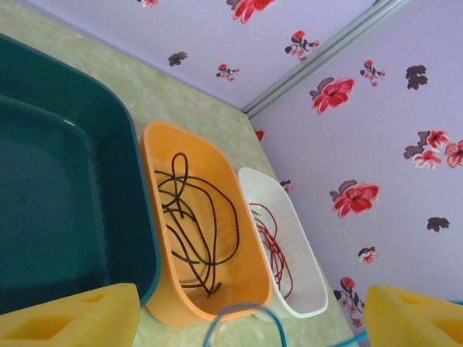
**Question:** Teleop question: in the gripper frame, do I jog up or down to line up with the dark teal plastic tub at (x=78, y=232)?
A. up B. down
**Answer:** B

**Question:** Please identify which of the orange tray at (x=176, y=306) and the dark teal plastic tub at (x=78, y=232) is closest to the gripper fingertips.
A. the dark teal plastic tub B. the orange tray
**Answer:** B

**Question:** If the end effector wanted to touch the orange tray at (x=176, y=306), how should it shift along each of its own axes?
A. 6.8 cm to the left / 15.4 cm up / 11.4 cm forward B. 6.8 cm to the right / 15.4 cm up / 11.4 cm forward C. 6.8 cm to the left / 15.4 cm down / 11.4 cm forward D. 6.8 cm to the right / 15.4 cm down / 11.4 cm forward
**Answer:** C

